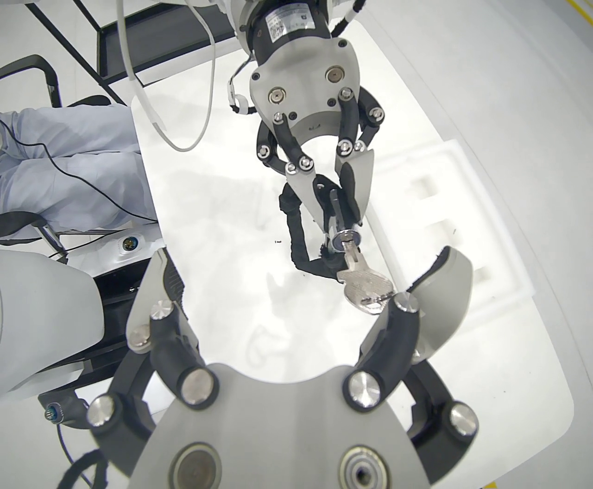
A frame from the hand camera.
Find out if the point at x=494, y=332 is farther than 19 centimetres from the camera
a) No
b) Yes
b
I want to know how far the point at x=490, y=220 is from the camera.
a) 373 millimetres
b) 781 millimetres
a
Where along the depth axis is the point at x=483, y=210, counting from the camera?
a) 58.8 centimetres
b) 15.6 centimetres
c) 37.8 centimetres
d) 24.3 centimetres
c
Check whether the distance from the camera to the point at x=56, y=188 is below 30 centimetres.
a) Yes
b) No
b
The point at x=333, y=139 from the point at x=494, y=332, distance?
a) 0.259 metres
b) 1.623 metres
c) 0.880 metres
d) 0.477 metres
d
